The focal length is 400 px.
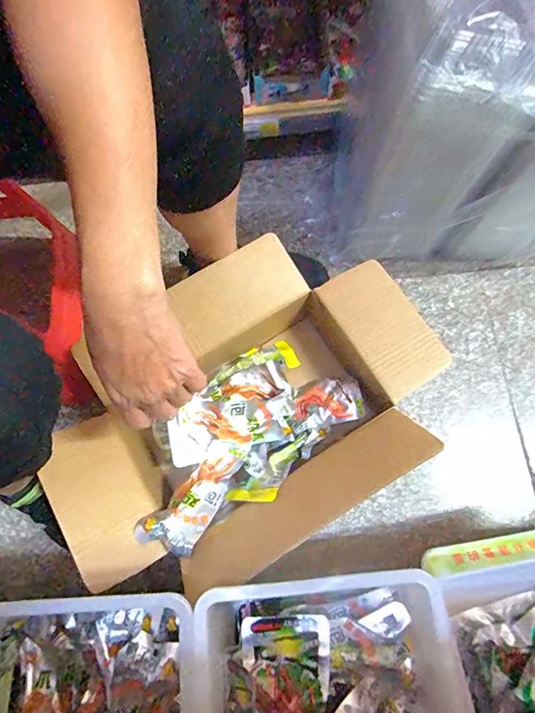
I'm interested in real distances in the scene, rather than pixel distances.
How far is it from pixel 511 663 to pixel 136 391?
49.5 centimetres

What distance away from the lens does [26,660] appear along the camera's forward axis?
0.437 m

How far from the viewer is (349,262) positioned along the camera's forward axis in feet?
2.321

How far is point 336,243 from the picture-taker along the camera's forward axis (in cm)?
71.8

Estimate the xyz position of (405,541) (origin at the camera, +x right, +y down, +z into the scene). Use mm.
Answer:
(213, 285, 615)

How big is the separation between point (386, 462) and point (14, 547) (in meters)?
0.586

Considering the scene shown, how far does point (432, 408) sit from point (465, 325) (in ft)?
0.535

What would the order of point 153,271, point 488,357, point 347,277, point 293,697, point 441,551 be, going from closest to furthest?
point 153,271, point 293,697, point 441,551, point 347,277, point 488,357

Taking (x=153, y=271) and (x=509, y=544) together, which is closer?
(x=153, y=271)

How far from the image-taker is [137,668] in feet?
1.407

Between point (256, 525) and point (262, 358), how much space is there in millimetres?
249

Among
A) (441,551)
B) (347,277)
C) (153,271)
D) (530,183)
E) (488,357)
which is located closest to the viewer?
(153,271)

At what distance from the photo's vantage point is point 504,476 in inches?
25.15

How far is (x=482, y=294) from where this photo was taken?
724 millimetres

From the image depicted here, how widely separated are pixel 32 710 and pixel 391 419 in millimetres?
515

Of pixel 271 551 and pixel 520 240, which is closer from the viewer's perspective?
pixel 271 551

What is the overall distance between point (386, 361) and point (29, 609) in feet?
1.663

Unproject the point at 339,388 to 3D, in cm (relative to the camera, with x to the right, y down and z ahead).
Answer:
(11.3, 5.0, 62.8)

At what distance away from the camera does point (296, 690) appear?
1.232 ft

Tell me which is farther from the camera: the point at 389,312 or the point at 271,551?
the point at 389,312

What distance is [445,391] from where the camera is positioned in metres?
0.672

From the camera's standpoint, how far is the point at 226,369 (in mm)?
655

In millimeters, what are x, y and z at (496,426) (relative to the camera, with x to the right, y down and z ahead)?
(377, 116, 659)
